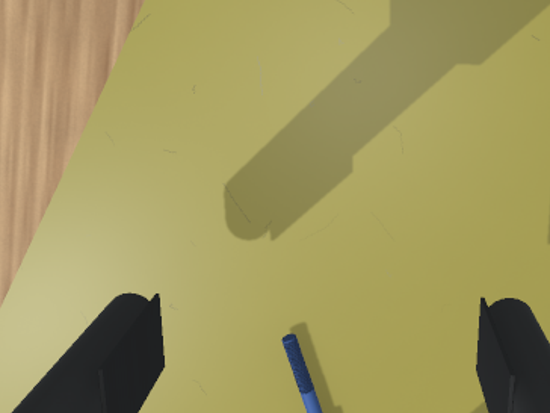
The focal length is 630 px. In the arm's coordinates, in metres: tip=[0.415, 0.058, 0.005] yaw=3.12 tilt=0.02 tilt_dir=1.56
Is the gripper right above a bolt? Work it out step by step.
Bolt: pixel (307, 391)
Spot straight below the gripper: (329, 272)
Error right in the picture ≈ -0.007 m
Error up in the picture ≈ -0.040 m
Picture right, in the arm's axes = (cos(yaw), sin(yaw)) = (cos(3.12), sin(3.12)) = (-1.000, 0.022)
Picture up, in the arm's axes = (-sin(yaw), cos(yaw)) = (-0.022, -1.000)
Move = error right · picture right + error up · picture up = -0.007 · (-1.000, 0.022) + (-0.040) · (-0.022, -1.000) = (0.008, 0.040) m
Target = tip + move = (0.415, 0.058) + (0.008, 0.040) = (0.423, 0.098) m
Distance to move = √(0.008² + 0.040²) = 0.041 m
Lined up (within 0.02 m)? 0.041 ≥ 0.02, so no
